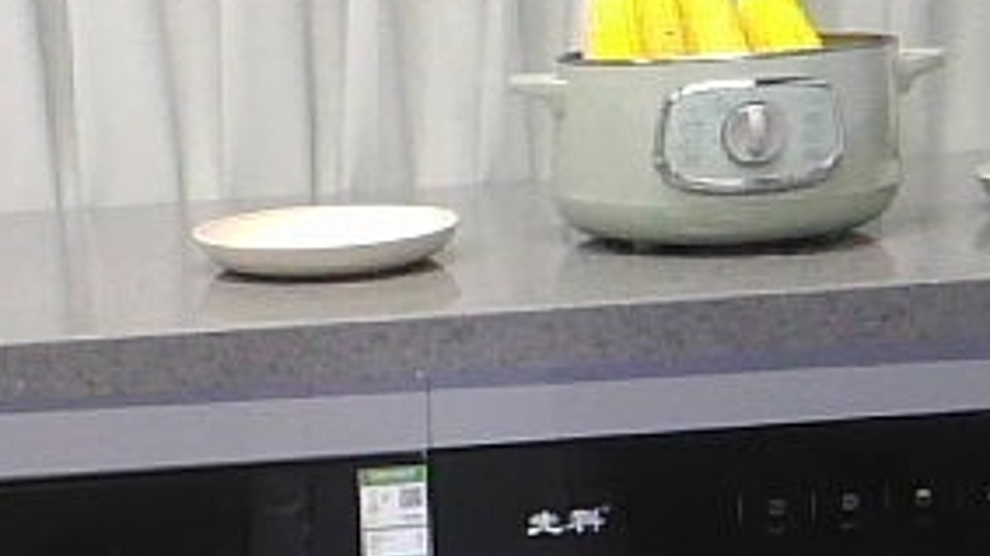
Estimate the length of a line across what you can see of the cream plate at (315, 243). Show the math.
Actual size ~ 17.3 cm
Edge pixels: (197, 243), (446, 243)
Size in pixels = 446 - 197 = 249 px
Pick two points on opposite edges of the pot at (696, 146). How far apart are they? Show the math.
Actual size ~ 22.7 cm
Edge pixels: (554, 159), (895, 128)
Size in pixels = sqrt((895 - 554)**2 + (159 - 128)**2) = 342 px
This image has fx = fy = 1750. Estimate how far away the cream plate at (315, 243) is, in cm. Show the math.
Depth = focal length * actual size / size in pixels = 1750 * 17.3 / 249 = 121.6 cm
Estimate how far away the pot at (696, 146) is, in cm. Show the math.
Depth = focal length * actual size / size in pixels = 1750 * 22.7 / 342 = 116.2 cm
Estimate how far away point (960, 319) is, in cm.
107.3
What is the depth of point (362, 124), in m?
1.654
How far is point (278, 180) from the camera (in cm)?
168.1
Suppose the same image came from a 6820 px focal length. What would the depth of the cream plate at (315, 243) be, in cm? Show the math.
Depth = focal length * actual size / size in pixels = 6820 * 17.3 / 249 = 473.8 cm
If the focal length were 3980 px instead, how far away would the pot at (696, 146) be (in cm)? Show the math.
Depth = focal length * actual size / size in pixels = 3980 * 22.7 / 342 = 264.2 cm
